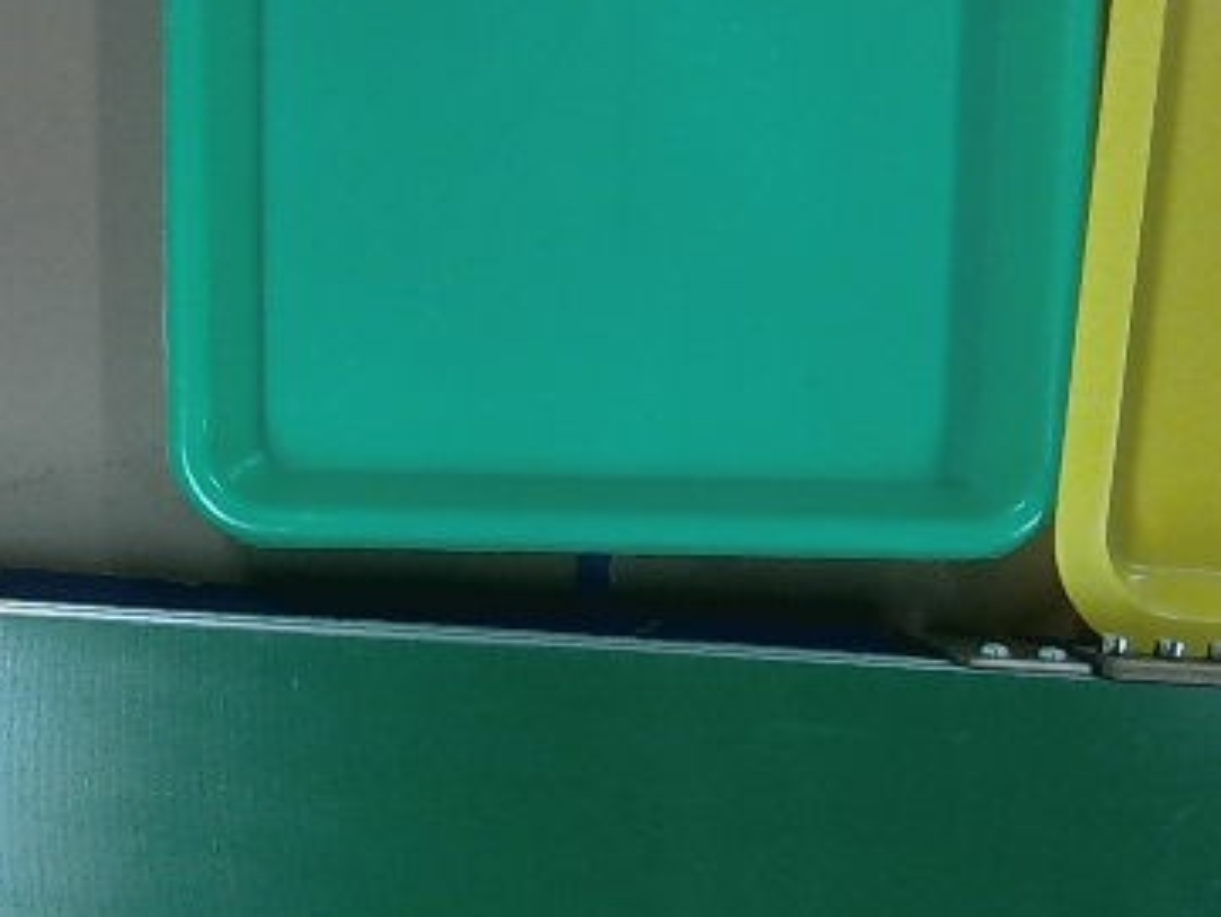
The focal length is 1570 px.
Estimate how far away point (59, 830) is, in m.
0.41
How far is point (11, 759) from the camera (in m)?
0.41
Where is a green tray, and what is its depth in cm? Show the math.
Location: (630, 170)
Edges: (170, 191), (1084, 191)
Size in the image = 1084 - 170 = 914 px
Actual size: about 24.9 cm
Depth = focal length * actual size / size in the image = 1570 * 24.9 / 914 = 42.8 cm
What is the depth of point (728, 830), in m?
0.41
